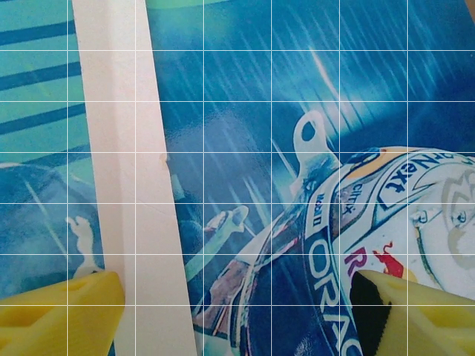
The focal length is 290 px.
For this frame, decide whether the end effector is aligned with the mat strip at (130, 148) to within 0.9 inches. No.
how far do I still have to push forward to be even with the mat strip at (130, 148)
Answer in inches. About 1.0 inches.
